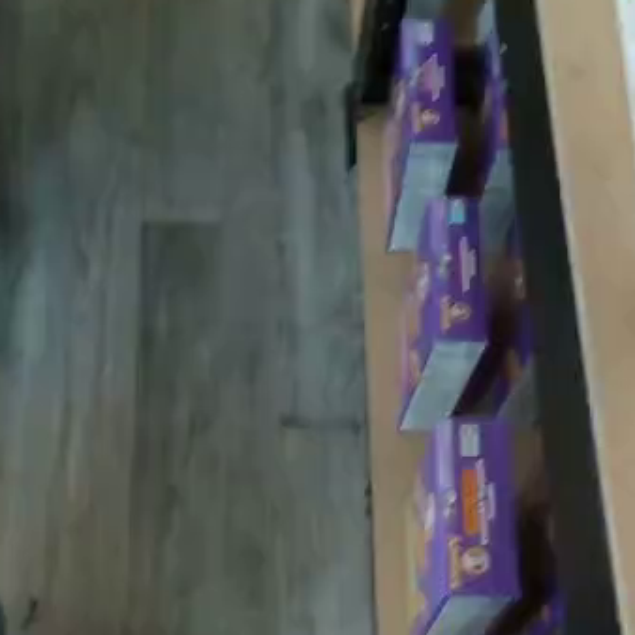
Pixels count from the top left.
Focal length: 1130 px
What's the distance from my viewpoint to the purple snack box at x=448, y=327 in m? approx. 0.915 m
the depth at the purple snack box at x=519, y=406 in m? approx. 1.056 m
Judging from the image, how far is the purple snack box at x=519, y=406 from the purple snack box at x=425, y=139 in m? approx. 0.264 m
